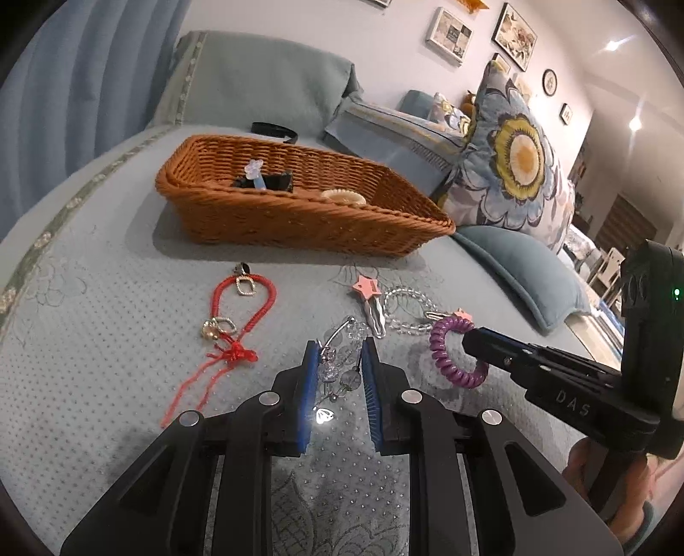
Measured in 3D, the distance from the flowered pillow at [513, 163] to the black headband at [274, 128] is 82.5 cm.
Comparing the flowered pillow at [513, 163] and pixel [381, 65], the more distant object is pixel [381, 65].
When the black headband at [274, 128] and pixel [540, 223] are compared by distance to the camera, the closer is pixel [540, 223].
